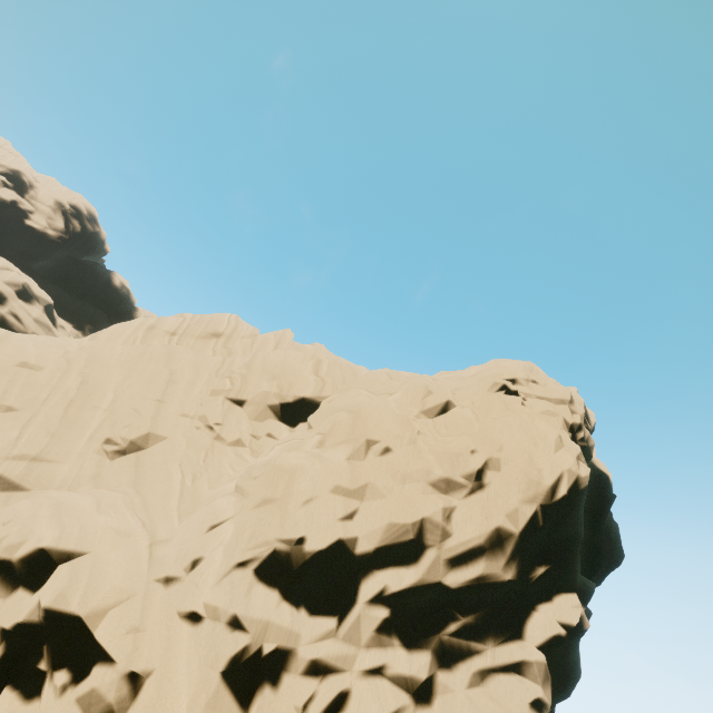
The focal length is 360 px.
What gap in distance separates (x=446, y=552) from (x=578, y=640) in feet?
17.5

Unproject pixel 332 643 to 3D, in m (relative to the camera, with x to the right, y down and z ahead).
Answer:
(-0.65, 7.75, 9.63)

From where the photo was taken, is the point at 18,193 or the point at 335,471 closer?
the point at 335,471

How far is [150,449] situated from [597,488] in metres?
23.1

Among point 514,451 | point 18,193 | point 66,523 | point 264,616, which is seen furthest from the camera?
point 18,193

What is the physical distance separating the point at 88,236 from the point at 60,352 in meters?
78.6

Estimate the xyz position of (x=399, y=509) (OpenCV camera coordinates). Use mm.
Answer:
(1304, 4656, 10836)

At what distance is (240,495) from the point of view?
12211 millimetres

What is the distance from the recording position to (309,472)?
460 inches

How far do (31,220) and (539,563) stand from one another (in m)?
90.9

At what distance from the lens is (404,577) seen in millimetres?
10156

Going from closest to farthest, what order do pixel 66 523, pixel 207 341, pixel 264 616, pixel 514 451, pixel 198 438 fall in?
1. pixel 264 616
2. pixel 66 523
3. pixel 514 451
4. pixel 198 438
5. pixel 207 341

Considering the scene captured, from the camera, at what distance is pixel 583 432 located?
16359 mm

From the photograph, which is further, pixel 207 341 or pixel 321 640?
pixel 207 341

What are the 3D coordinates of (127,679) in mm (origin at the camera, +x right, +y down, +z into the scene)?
(-5148, 7252, 8016)

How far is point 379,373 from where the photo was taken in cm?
2044

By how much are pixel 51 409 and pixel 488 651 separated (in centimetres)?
1885

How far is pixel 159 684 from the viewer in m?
8.00

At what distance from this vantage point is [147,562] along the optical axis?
33.8 ft

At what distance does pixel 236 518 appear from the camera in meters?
11.1

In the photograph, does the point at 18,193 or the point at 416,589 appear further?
the point at 18,193

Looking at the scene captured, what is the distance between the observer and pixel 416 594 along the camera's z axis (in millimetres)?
10297

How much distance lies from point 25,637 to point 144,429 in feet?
28.8
